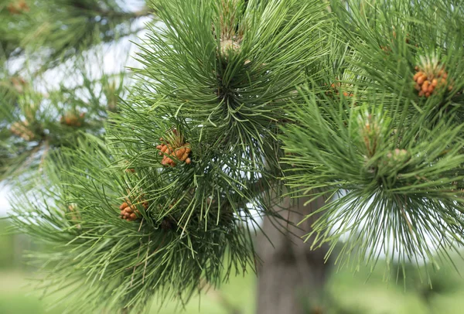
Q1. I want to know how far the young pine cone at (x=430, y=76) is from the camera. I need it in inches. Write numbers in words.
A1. thirty-three inches

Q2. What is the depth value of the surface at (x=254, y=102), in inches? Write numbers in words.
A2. thirty-nine inches

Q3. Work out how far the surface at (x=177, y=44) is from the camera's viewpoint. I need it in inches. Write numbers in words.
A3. thirty-seven inches

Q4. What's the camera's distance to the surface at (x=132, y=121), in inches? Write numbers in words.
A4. thirty-nine inches

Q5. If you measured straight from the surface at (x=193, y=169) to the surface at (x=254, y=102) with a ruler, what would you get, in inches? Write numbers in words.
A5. five inches

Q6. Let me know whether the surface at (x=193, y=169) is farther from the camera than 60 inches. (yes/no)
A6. no

